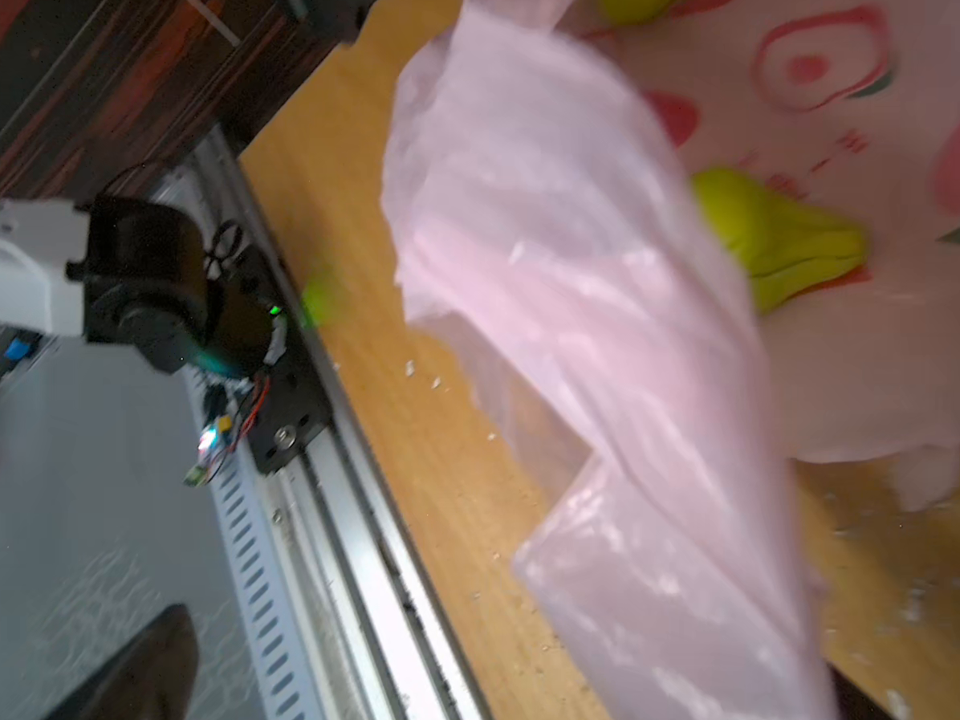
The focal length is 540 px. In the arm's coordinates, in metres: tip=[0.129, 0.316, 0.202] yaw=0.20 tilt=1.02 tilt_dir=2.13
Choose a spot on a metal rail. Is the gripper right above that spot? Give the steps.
Metal rail: at (334, 512)
Going straight down, the gripper lands at: (660, 610)
Offset right in the image ≈ -0.201 m
Offset up in the image ≈ 0.054 m
Image right, in the arm's axes = (cos(yaw), sin(yaw)) = (cos(0.20), sin(0.20)) = (0.980, 0.199)
Image up, in the arm's axes = (-sin(yaw), cos(yaw)) = (-0.199, 0.980)
Move = offset right * image right + offset up * image up = -0.201 * (0.980, 0.199) + 0.054 * (-0.199, 0.980) = (-0.208, 0.013) m
Target = tip + move = (0.129, 0.316) + (-0.208, 0.013) = (-0.079, 0.329) m
Length of the move = sqrt((-0.208)^2 + 0.013^2) = 0.208 m
Lined up (within 0.02 m)? 0.208 >= 0.02, so no
